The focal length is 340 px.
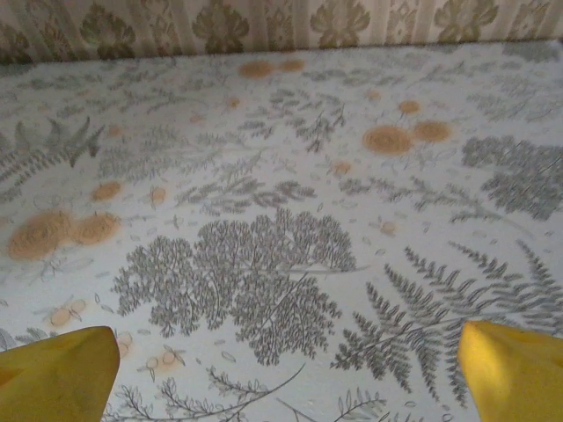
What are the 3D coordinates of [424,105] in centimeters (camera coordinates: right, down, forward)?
(13.3, -10.0, 32.4)

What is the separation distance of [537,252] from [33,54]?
58.5 centimetres

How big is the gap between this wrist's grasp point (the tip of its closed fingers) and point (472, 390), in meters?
0.050

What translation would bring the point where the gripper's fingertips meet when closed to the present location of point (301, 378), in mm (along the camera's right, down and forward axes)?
(8, 52, 84)

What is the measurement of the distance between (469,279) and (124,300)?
213mm

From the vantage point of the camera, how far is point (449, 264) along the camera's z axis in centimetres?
21.4

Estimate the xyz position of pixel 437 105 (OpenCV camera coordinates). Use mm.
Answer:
(145, -100, 322)

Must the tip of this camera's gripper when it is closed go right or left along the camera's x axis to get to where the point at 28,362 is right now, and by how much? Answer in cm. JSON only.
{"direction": "left", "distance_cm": 5.6}

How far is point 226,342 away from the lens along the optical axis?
0.192m

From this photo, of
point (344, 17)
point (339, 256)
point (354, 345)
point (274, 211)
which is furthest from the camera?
point (344, 17)

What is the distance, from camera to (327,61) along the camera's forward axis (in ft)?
1.278

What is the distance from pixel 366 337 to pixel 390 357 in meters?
0.016

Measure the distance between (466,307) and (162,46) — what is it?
1.428 ft

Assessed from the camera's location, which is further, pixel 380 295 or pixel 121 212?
pixel 121 212

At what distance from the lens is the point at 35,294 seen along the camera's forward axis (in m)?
0.219

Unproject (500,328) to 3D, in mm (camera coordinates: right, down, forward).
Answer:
(52, 28, 81)

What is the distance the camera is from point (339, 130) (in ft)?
1.009

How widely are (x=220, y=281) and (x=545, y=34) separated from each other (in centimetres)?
46.7

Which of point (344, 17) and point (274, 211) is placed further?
point (344, 17)

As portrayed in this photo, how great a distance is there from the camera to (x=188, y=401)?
0.174 m

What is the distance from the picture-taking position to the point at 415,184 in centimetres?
25.9

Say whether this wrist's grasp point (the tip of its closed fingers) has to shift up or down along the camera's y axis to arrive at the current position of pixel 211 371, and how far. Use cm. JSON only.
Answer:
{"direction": "down", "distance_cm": 5.0}

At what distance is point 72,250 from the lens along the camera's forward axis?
241mm

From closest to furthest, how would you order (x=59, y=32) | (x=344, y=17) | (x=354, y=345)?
(x=354, y=345)
(x=344, y=17)
(x=59, y=32)

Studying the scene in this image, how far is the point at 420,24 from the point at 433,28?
1.6cm

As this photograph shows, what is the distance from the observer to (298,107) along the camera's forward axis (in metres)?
0.334

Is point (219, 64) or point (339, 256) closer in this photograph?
point (339, 256)
